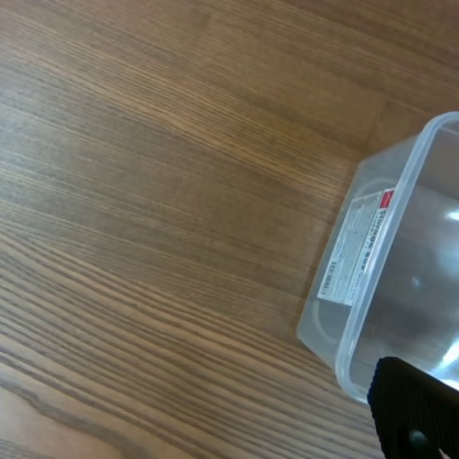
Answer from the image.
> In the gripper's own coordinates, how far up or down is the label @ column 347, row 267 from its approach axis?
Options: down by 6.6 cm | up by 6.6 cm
down by 6.6 cm
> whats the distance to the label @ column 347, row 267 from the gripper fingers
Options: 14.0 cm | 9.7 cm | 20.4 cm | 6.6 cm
20.4 cm
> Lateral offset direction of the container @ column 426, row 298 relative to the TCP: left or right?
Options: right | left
right
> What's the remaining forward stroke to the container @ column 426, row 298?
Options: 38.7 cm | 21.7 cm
21.7 cm
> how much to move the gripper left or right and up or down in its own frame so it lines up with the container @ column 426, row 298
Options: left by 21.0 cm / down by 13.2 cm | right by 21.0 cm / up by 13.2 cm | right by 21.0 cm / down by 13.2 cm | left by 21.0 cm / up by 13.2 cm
right by 21.0 cm / down by 13.2 cm
